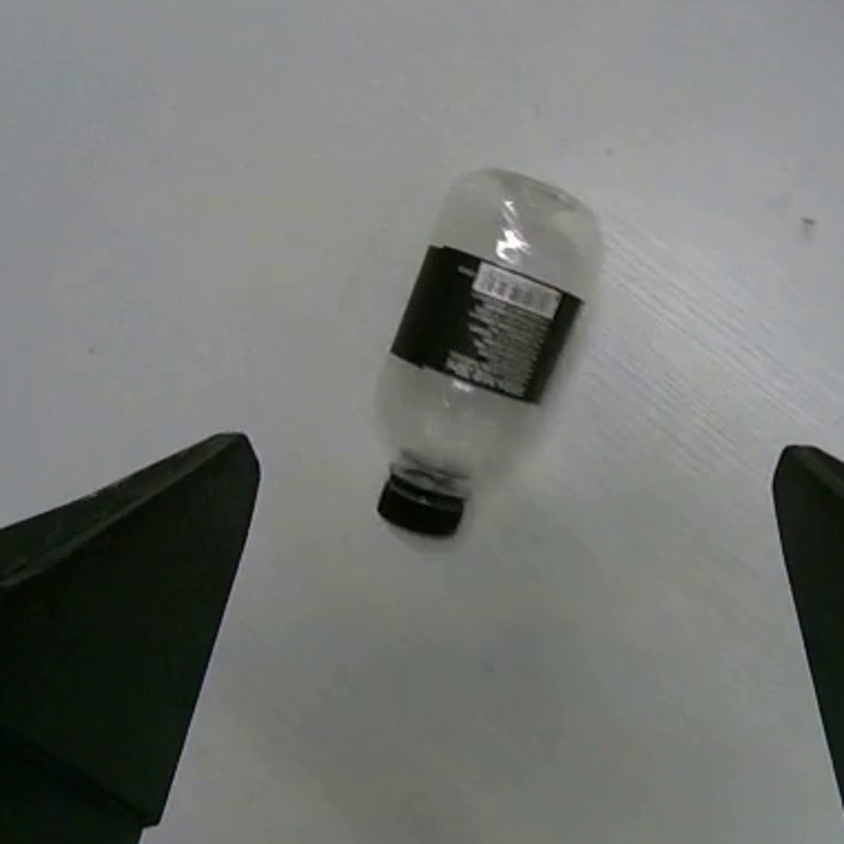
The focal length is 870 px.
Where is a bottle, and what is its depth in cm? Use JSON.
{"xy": [501, 289], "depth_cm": 31.2}
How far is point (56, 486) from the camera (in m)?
0.36
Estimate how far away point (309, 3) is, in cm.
37.8
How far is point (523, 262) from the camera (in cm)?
32.3
